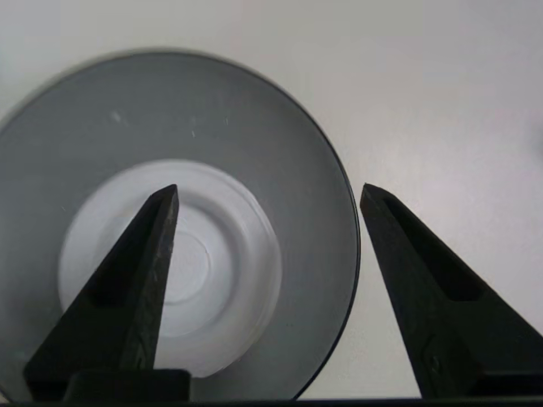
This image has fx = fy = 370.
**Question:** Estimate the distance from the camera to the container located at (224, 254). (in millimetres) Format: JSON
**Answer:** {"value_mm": 223}

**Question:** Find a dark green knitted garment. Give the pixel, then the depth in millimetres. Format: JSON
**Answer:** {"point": null, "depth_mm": null}

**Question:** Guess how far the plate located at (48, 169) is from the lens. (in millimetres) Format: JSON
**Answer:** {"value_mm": 210}

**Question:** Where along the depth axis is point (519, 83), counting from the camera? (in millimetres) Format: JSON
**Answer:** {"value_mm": 259}

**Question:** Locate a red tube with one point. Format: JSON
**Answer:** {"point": null}

